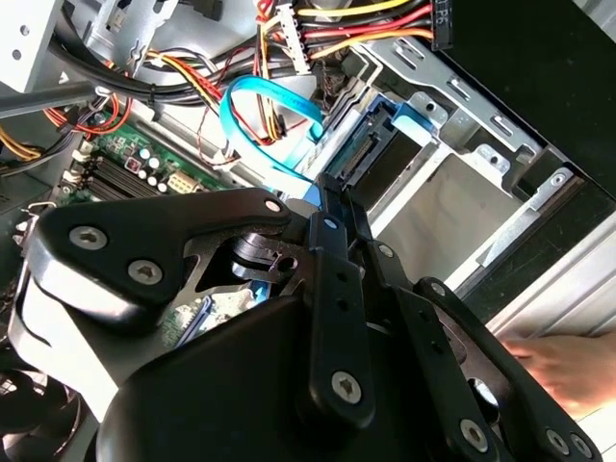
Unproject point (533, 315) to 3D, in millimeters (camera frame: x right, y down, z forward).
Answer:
(230, 87, 382)

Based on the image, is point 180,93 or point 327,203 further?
point 180,93

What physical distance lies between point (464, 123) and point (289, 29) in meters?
0.082

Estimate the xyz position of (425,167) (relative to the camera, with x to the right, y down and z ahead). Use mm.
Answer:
(52, -27, 165)

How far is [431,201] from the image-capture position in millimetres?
280

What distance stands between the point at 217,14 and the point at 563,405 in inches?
17.87

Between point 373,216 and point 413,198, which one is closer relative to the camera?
point 373,216

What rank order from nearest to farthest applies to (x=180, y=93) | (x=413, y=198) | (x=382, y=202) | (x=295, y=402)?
(x=295, y=402) < (x=382, y=202) < (x=180, y=93) < (x=413, y=198)

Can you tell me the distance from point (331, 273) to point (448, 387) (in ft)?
0.116

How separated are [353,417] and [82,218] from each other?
0.208 ft

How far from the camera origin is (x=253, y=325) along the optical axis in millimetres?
78

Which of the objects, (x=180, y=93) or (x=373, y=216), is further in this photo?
(x=180, y=93)

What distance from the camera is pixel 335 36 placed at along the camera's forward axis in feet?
0.421

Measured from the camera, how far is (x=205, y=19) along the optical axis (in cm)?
27.7

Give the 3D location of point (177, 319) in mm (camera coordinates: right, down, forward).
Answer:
(-128, 89, 376)

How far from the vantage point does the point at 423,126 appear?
14.8 centimetres

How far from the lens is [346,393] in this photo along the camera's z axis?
2.56 inches

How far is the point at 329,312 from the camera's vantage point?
0.265ft

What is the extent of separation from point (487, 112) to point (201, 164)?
0.770 ft

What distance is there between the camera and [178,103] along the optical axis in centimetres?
26.0

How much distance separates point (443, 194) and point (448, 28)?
6.67 inches

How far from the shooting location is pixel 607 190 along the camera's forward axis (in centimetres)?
14.5

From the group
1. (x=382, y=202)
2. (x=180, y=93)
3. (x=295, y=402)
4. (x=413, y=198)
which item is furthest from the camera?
(x=413, y=198)
